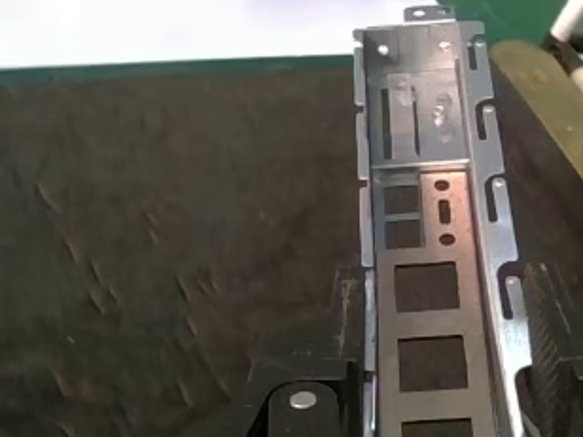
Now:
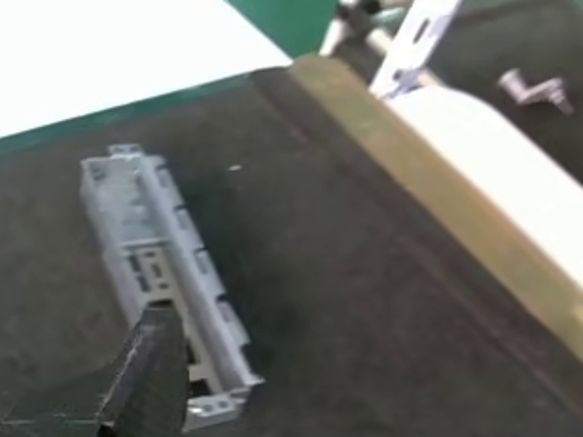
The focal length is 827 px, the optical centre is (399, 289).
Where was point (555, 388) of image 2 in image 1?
out of view
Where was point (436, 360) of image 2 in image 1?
out of view
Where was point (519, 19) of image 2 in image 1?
out of view
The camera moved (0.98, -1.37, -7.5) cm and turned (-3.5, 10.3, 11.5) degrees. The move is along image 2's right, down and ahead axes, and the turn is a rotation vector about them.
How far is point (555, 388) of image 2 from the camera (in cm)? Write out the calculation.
In image 1: out of view, so can't triangulate
Depth by eye ≈ 39.7 cm
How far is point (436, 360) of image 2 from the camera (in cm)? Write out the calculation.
In image 1: out of view, so can't triangulate
Depth by eye ≈ 38.0 cm
